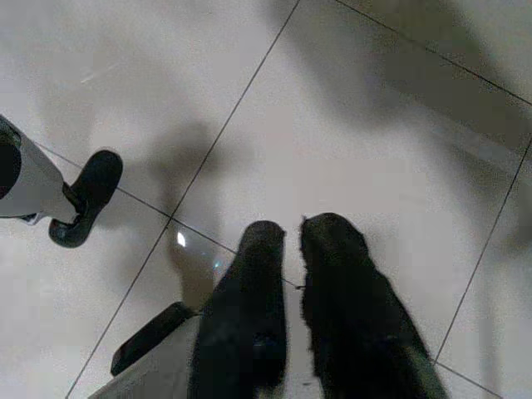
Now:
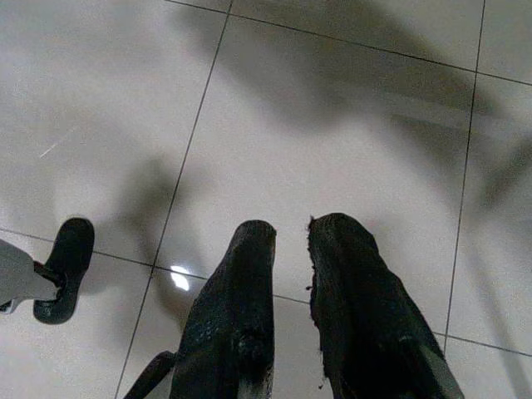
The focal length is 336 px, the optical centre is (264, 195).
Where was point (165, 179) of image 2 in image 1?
[205, 139]
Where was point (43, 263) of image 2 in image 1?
[69, 185]
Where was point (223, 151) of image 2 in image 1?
[266, 124]
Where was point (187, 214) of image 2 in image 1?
[216, 176]
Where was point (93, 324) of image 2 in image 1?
[100, 257]
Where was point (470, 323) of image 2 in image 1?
[461, 355]
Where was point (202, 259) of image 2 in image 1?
[219, 223]
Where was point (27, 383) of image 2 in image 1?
[27, 295]
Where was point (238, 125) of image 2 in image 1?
[287, 102]
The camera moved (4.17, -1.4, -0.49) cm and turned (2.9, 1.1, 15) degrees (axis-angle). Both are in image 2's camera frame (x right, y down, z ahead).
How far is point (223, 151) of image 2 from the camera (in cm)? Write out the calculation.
Match in image 1: (266, 124)
Lens distortion: small
With the camera's turn undone = (266, 124) rotated by (-2.9, -1.1, -15) degrees = (244, 144)
Parallax in x = 244 - 223 = 21 px
Pixels from centre = 244 - 264 = -20 px
Depth = (focal length * move right - pixels from centre * move ahead) / parallax = (336 * 4.17 - (-20) * (-0.49)) / 21 = (1401.12 - 9.8) / 21 = 1391.32 / 21 = 66.3 cm
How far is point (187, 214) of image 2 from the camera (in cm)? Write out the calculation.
Match in image 1: (216, 176)
Lens distortion: small
With the camera's turn undone = (216, 176) rotated by (-2.9, -1.1, -15) degrees = (208, 207)
Parallax in x = 208 - 187 = 21 px
Pixels from centre = 208 - 264 = -56 px
Depth = (focal length * move right - pixels from centre * move ahead) / parallax = (336 * 4.17 - (-56) * (-0.49)) / 21 = (1401.12 - 27.44) / 21 = 1373.68 / 21 = 65.4 cm
